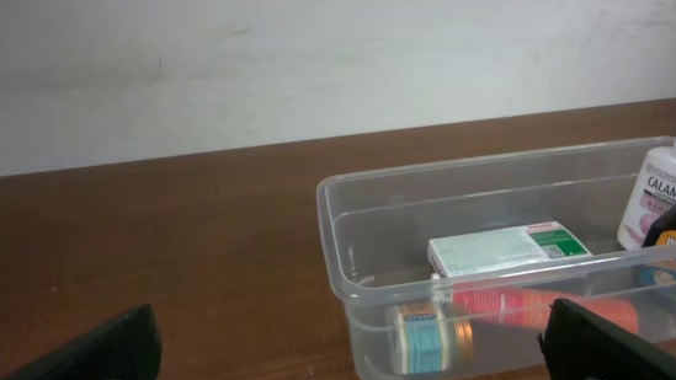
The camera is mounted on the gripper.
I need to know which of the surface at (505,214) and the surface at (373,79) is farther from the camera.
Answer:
the surface at (373,79)
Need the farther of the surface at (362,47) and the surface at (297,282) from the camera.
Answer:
the surface at (362,47)
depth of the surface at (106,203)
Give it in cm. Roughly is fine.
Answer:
roughly 50 cm
